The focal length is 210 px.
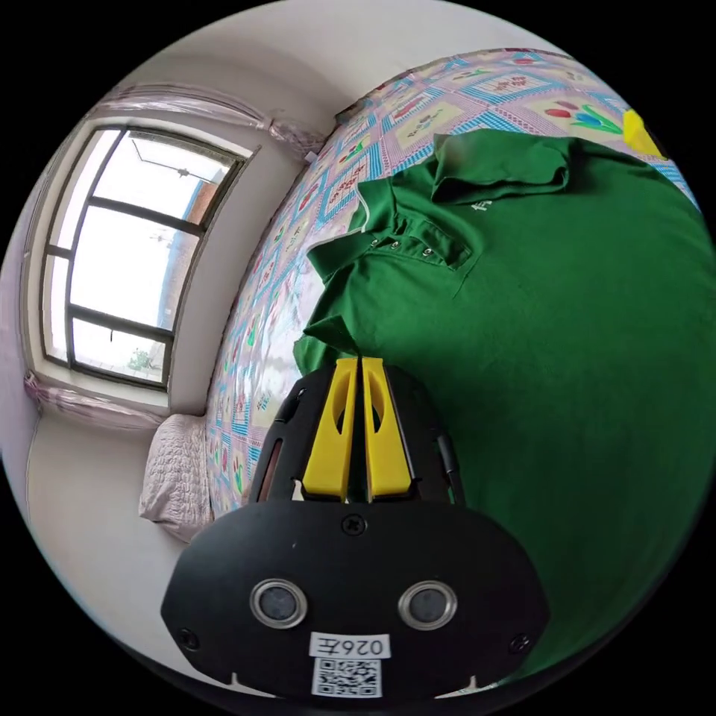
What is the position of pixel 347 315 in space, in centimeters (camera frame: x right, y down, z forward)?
(-1.8, -7.0, 29.3)

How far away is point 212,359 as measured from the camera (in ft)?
5.074

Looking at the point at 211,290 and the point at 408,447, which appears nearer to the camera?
the point at 408,447

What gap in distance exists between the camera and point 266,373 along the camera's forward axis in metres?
0.519

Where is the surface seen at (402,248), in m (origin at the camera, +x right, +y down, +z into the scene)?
(0.054, -0.148, 0.240)

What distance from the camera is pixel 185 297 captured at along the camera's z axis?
1159 mm

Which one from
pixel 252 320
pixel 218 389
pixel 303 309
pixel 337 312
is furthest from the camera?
pixel 218 389

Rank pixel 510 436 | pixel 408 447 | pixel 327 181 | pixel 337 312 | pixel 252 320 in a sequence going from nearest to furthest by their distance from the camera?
pixel 408 447 → pixel 510 436 → pixel 337 312 → pixel 327 181 → pixel 252 320

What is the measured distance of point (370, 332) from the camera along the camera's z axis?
257 millimetres

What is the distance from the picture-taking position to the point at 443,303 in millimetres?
188

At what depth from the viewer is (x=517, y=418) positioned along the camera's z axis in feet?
0.409

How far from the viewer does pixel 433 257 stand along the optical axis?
204 millimetres

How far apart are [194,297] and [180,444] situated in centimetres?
114.3

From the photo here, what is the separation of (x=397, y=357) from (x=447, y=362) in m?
0.057

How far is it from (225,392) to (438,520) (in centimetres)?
114.8

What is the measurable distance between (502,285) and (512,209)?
96 millimetres

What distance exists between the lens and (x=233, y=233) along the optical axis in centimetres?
112.2

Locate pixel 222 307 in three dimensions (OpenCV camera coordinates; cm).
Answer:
(-106.5, -44.3, 138.0)

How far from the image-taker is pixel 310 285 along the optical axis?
430 millimetres

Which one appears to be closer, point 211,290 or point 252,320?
point 252,320

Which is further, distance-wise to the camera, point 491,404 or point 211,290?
point 211,290

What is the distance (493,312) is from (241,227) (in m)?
1.624

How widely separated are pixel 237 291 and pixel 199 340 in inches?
20.00
